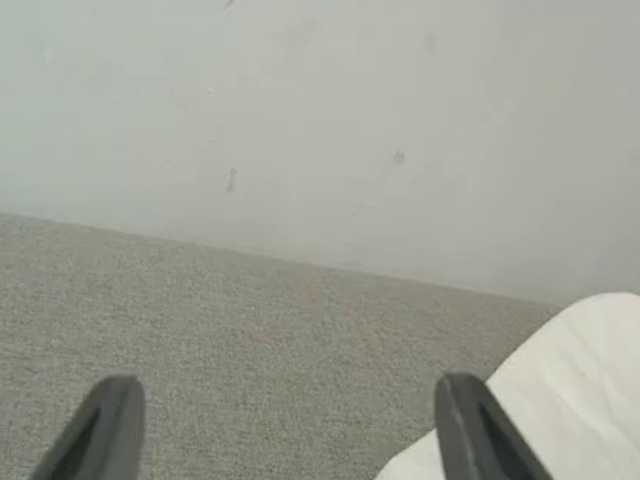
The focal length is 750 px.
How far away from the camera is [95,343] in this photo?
0.326 metres

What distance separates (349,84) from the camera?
0.566 m

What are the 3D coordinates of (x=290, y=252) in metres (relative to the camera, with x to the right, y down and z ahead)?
(-0.025, 0.012, 0.624)

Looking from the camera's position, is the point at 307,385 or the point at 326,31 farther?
the point at 326,31

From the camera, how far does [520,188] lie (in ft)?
2.082

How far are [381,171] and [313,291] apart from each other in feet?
0.641

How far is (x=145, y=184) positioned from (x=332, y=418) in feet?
1.014

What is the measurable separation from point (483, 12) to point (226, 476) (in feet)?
1.333

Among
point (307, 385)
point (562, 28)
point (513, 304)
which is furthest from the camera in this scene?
point (562, 28)

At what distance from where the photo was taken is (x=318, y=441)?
30.7 cm

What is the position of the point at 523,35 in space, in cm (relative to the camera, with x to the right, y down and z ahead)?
(14.9, -14.9, 57.0)

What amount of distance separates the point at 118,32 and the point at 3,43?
0.246ft

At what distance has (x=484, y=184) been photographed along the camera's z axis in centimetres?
62.7

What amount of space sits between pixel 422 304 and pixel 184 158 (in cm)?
22.1

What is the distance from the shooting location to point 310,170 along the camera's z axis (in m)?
0.593

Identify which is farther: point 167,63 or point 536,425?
point 167,63

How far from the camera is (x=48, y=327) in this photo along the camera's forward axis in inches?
12.90

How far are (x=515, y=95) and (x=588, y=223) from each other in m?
0.147

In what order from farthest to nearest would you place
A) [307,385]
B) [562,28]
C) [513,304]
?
1. [562,28]
2. [513,304]
3. [307,385]

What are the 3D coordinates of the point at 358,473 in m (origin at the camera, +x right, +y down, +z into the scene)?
(0.015, 0.093, 0.296)

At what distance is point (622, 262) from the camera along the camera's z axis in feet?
2.273

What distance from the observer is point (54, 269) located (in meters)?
0.379
